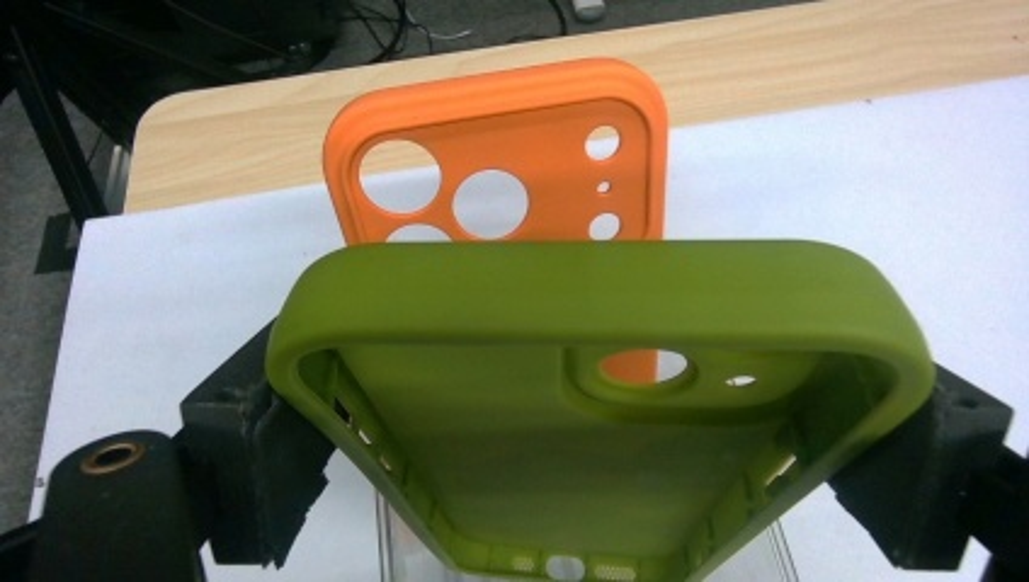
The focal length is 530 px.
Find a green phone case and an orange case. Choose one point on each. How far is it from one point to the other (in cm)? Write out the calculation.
Green phone case: at (603, 413), depth ≈ 8.4 cm
Orange case: at (503, 158), depth ≈ 11.0 cm
Gap across the image ≈ 5.0 cm
Depth gap = 11.0 - 8.4 = 2.6 cm
Distance = √(gap across the image² + depth gap²) = √(5.0² + 2.6²) = 5.6 cm
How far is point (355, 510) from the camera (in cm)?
20.3
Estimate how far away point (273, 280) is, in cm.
24.5
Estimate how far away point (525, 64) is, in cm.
31.8
